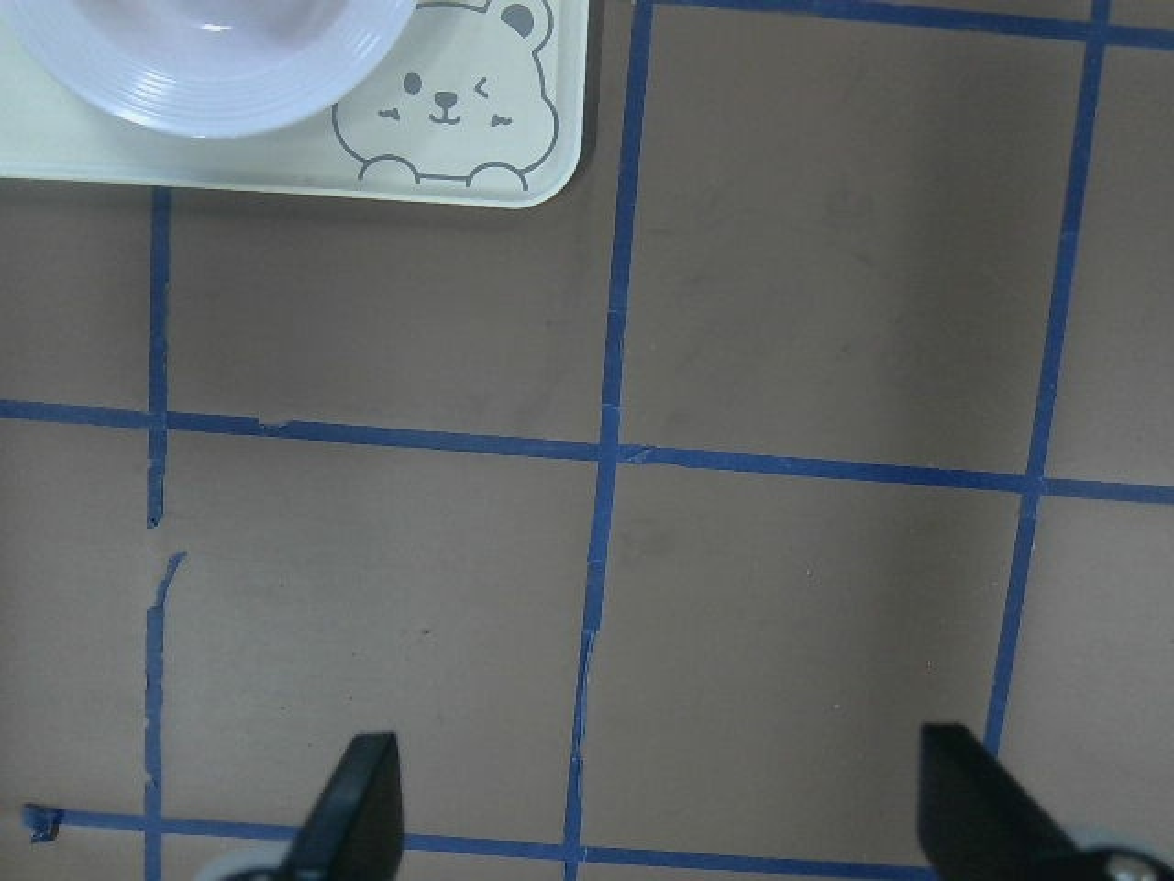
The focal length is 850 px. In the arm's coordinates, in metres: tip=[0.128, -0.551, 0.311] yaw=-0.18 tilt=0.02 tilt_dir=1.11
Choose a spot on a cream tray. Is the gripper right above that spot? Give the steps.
Cream tray: pixel (277, 166)
Where the gripper would land: (611, 503)
Error right in the picture ≈ -0.172 m
Error up in the picture ≈ 0.183 m
Picture right, in the arm's axes = (cos(yaw), sin(yaw)) = (cos(-0.18), sin(-0.18)) = (0.984, -0.179)
Picture up, in the arm's axes = (-sin(yaw), cos(yaw)) = (0.179, 0.984)
Move = error right × picture right + error up × picture up = -0.172 × (0.984, -0.179) + 0.183 × (0.179, 0.984) = (-0.136, 0.211) m
Goal = tip + move = (0.128, -0.551) + (-0.136, 0.211) = (-0.008, -0.340) m
Distance to move = √((-0.136)² + 0.211²) = 0.251 m
Lined up (within 0.02 m)? 0.251 ≥ 0.02, so no
